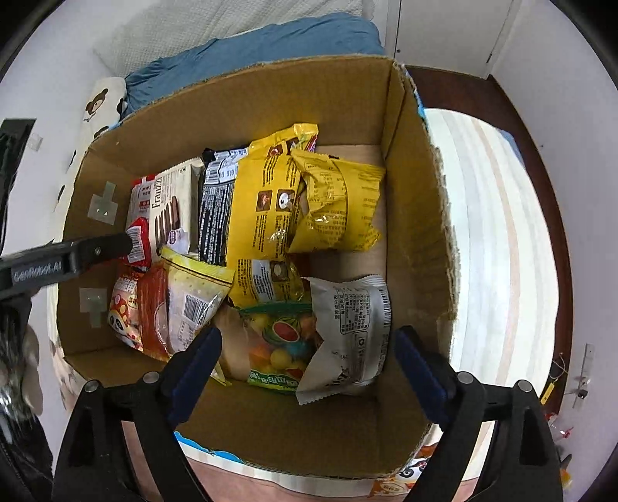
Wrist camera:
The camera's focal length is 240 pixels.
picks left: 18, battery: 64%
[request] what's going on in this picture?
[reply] a black robot gripper is held over an open cardboard box with several colorful food packets inside.
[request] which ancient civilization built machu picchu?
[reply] the inca built machu picchu.
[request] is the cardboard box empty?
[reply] no, there are things inside it.
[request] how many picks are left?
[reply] there are 18 picks left.
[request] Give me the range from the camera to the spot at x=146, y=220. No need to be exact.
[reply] 8 inches
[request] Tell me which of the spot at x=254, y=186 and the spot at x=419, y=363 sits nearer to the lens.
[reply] The spot at x=419, y=363
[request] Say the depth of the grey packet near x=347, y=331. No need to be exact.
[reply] 6 inches
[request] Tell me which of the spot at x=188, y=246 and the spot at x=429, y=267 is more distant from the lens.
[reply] The spot at x=188, y=246
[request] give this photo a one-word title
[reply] snacks
